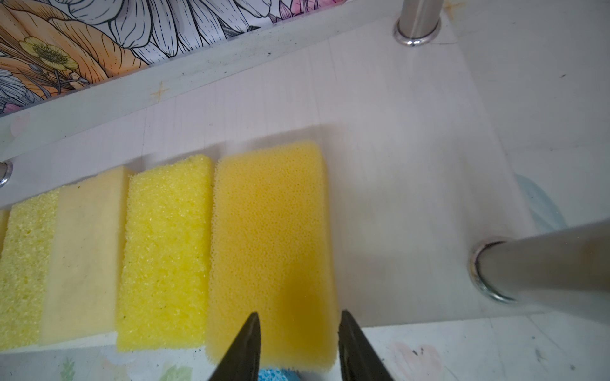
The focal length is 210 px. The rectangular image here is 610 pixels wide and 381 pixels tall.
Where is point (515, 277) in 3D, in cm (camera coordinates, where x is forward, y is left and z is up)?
(8.7, -8.9, -3.0)

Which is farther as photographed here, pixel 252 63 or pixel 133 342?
pixel 252 63

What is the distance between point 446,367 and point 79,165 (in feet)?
1.243

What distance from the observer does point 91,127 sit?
1.104 ft

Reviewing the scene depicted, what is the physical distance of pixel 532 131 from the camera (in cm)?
18.1

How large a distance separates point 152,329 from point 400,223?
0.167 meters

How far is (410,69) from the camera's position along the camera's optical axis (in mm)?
152

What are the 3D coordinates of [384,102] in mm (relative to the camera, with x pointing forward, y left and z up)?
(151, -61, 64)

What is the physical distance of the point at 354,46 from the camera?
16.9 centimetres

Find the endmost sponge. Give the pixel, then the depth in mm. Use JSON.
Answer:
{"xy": [271, 230], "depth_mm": 124}

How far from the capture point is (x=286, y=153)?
0.134 meters

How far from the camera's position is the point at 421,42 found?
15.3cm

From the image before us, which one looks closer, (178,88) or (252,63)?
(252,63)

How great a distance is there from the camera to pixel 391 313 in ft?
0.395

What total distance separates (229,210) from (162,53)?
36.3 centimetres

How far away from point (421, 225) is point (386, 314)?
0.172 feet

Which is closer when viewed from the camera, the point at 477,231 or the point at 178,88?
the point at 477,231

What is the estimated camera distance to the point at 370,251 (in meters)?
0.131
